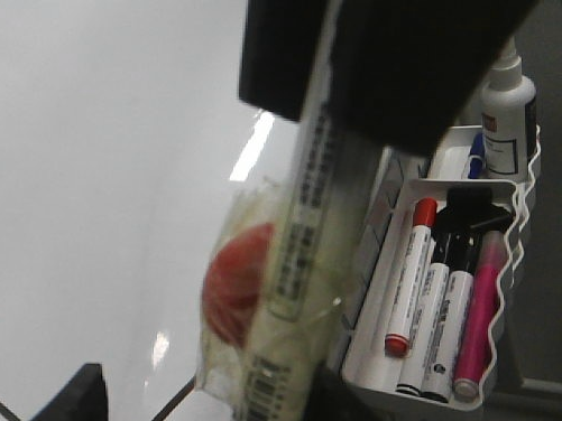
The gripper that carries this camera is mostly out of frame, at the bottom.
Measured from the fingertips, the red-capped marker @ (x=425, y=207) is 38.8 centimetres away.
